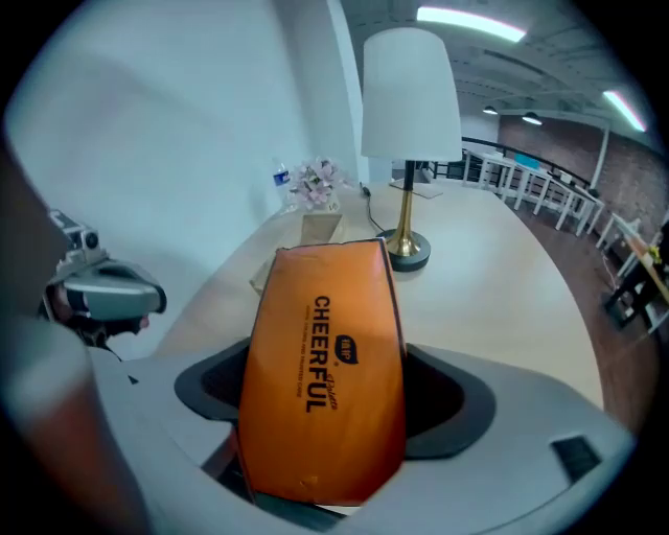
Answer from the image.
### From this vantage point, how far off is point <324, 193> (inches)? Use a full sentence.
Along the camera's viewing axis, point <324, 193> is 16.5 in out.

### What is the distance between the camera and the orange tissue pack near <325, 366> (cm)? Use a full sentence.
The orange tissue pack near <325, 366> has a depth from the camera of 8.1 cm.

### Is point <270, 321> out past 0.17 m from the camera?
no

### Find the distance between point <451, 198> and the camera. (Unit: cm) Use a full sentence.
Looking through the camera, point <451, 198> is about 51.2 cm away.

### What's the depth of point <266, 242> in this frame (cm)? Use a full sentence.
The distance between the lens and point <266, 242> is 48.1 cm.

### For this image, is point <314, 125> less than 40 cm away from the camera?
no

